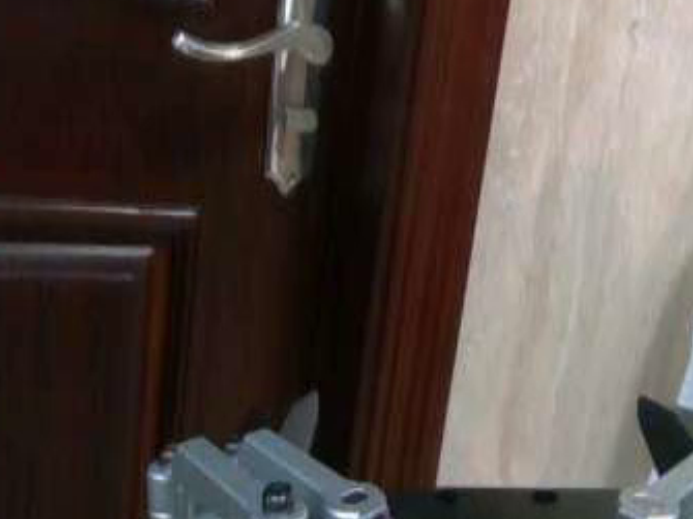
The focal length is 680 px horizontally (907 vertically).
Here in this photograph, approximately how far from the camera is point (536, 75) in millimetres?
540

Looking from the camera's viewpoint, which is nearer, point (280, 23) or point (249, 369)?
point (280, 23)

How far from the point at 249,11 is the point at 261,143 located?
83mm

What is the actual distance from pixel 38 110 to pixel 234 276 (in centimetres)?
17.9

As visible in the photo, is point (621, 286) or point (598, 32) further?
point (621, 286)

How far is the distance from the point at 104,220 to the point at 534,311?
367 mm

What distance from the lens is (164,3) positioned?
20.96 inches

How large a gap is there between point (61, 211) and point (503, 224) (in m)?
0.35

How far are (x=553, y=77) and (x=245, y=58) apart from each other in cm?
25.1

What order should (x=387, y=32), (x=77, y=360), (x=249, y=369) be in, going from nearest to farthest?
(x=387, y=32), (x=77, y=360), (x=249, y=369)

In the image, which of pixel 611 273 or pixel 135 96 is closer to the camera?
pixel 135 96

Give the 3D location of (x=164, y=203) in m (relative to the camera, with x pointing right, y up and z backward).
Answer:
(-0.144, 0.035, -0.573)

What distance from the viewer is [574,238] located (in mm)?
594

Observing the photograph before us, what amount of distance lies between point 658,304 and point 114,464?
52.4cm

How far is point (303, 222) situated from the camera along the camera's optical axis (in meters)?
0.61

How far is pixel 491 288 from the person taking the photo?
0.58m

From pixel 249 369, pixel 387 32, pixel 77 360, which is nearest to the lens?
pixel 387 32

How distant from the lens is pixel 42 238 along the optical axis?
55.3cm

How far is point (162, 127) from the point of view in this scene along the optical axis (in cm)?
55.7

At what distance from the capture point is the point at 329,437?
2.056 ft

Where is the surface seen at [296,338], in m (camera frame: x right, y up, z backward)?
(-0.042, -0.053, -0.643)

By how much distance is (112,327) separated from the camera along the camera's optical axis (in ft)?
1.93

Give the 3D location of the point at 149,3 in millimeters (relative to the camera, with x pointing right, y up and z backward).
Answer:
(-147, 148, -529)
